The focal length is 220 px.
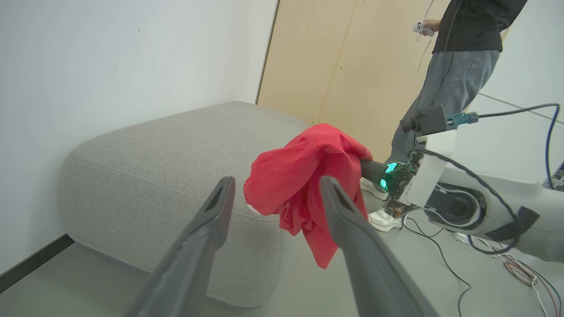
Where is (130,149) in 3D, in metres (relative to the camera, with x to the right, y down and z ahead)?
(-0.327, -0.006, 0.468)

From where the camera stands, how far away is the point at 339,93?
1.705m

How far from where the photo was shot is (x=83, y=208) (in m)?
0.438

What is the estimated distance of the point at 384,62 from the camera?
157.6 cm

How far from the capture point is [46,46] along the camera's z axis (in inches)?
15.13

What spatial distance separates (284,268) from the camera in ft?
1.477

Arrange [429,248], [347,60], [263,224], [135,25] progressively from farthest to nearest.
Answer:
1. [347,60]
2. [429,248]
3. [135,25]
4. [263,224]

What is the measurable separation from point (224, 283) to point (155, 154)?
0.307 metres

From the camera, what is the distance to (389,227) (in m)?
1.051

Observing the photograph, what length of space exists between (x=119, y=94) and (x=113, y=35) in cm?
15.3

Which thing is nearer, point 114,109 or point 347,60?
point 114,109

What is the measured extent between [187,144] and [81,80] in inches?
10.69

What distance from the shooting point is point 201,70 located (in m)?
0.913

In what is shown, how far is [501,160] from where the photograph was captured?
1749 millimetres

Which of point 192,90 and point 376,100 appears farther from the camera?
point 376,100

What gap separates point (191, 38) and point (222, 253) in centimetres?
74.3

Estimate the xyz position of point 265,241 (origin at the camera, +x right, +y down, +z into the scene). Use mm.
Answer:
(-28, 169, 412)

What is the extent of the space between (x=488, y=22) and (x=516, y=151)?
5.194ft

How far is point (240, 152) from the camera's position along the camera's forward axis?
567 mm

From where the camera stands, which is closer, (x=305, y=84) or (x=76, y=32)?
(x=76, y=32)

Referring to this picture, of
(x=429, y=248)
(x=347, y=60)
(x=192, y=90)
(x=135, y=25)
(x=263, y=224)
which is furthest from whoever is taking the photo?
(x=347, y=60)

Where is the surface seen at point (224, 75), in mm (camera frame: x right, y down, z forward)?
(-288, -401, 1124)

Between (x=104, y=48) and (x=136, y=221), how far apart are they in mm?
416
